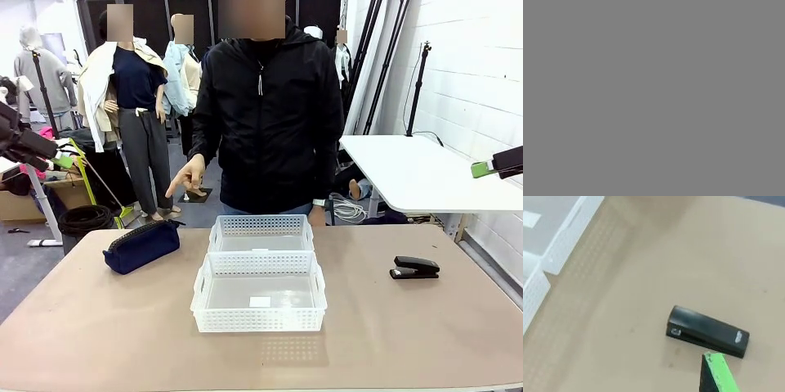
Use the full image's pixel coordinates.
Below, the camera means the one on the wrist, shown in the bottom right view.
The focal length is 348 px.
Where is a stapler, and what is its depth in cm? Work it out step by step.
Position in the image: (708, 331)
Opposite edges: (669, 319), (747, 344)
Apparent size = √((747 - 669)² + (344 - 319)²) = 82 px
Physical size ≈ 11.2 cm
Distance from the camera = focal length · physical size / apparent size = 348 · 11.2 / 82 = 47.5 cm
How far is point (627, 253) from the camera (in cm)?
59.4
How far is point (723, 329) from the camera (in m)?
0.454
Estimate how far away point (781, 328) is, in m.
0.479
